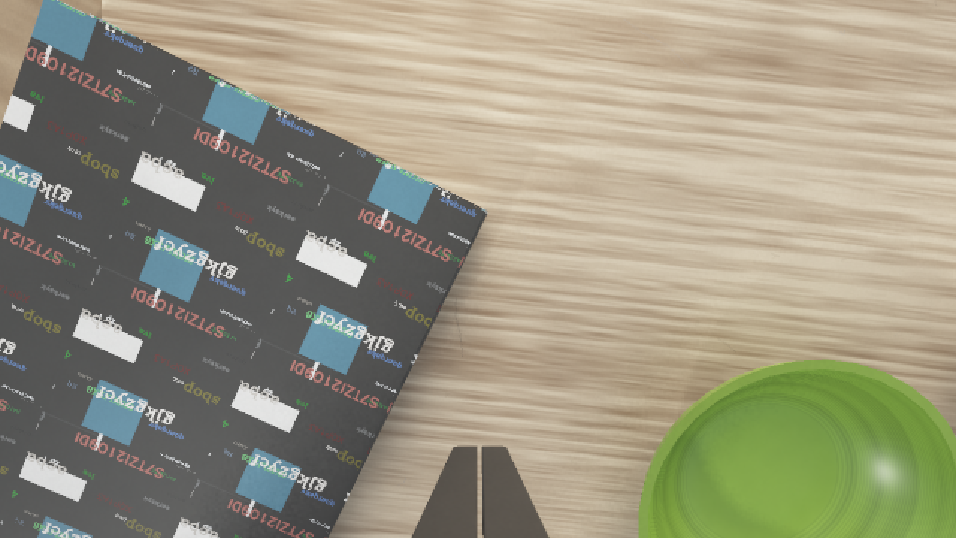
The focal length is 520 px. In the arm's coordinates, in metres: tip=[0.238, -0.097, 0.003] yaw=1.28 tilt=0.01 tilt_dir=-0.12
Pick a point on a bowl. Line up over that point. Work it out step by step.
Bowl: pixel (804, 459)
Where the gripper would land: (478, 337)
Gap right in the picture ≈ 0.117 m
Gap up in the picture ≈ -0.044 m
Picture right, in the arm's axes = (cos(yaw), sin(yaw)) = (cos(1.28), sin(1.28)) = (0.287, 0.958)
Picture up, in the arm's axes = (-sin(yaw), cos(yaw)) = (-0.958, 0.287)
Move = gap right · picture right + gap up · picture up = 0.117 · (0.287, 0.958) + (-0.044) · (-0.958, 0.287) = (0.076, 0.099) m
Goal = tip + move = (0.238, -0.097) + (0.076, 0.099) = (0.314, 0.002) m
Distance to move = √(0.076² + 0.099²) = 0.125 m
Already lined up (within 0.02 m)? 0.125 ≥ 0.02, so no
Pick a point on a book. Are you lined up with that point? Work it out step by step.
Book: pixel (196, 298)
Where the gripper would land: (478, 337)
Gap right in the picture ≈ -0.088 m
Gap up in the picture ≈ 0.020 m
Picture right, in the arm's axes = (cos(yaw), sin(yaw)) = (cos(1.28), sin(1.28)) = (0.287, 0.958)
Picture up, in the arm's axes = (-sin(yaw), cos(yaw)) = (-0.958, 0.287)
Move = gap right · picture right + gap up · picture up = -0.088 · (0.287, 0.958) + 0.020 · (-0.958, 0.287) = (-0.044, -0.079) m
Goal = tip + move = (0.238, -0.097) + (-0.044, -0.079) = (0.194, -0.176) m
Distance to move = √((-0.044)² + (-0.079)²) = 0.090 m
Lined up (within 0.02 m)? 0.090 ≥ 0.02, so no
